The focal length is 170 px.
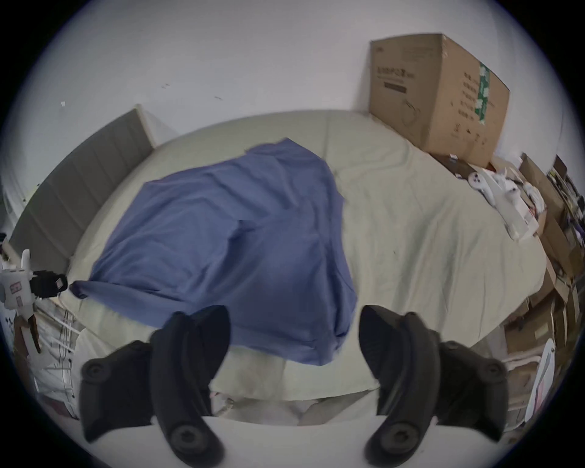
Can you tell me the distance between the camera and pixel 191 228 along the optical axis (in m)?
0.302

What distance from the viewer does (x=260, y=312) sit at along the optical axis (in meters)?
0.197

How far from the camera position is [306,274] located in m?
0.228

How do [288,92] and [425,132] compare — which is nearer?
[425,132]

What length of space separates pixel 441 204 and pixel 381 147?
0.937 feet

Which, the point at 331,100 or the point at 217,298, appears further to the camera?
the point at 331,100

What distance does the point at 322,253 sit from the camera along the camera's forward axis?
0.792 feet

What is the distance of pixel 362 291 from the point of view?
0.213 metres

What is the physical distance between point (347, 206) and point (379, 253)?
111 mm

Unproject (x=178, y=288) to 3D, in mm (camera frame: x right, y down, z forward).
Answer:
(-174, 83, 220)

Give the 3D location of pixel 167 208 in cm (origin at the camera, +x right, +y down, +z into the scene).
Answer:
(-30.4, -6.2, 34.9)

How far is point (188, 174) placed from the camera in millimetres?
437

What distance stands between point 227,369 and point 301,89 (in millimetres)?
1188

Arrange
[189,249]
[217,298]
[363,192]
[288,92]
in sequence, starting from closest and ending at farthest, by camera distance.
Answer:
[217,298] < [189,249] < [363,192] < [288,92]

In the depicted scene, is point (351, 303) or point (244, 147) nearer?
point (351, 303)

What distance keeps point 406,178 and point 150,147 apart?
56.97 inches

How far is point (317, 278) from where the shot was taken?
0.721 feet

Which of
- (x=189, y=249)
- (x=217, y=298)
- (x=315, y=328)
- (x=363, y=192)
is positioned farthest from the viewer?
(x=363, y=192)

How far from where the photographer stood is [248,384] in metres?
0.152

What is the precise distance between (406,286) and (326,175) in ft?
0.860

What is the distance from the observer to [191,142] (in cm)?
70.2

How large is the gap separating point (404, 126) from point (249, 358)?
0.925m

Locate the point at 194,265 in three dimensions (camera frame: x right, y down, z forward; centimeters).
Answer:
(-15.6, 5.0, 24.6)
